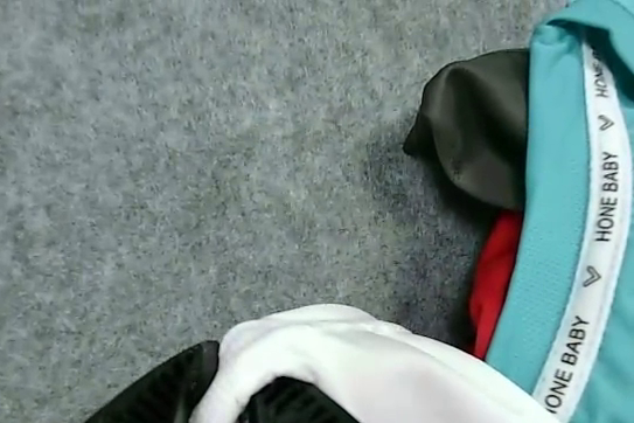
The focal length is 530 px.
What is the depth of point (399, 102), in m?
0.191
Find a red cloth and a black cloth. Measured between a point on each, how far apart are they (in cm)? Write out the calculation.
Red cloth: at (493, 279), depth ~ 16.4 cm
Black cloth: at (473, 120), depth ~ 16.8 cm
Offset in the image plane ~ 5.0 cm
Depth offset = 16.8 - 16.4 = 0.4 cm
Straight-line distance = sqrt(offset in the image plane**2 + depth offset**2) = sqrt(5.0**2 + 0.4**2) = 5.0 cm
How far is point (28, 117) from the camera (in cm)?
16.5
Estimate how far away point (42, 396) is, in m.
0.163
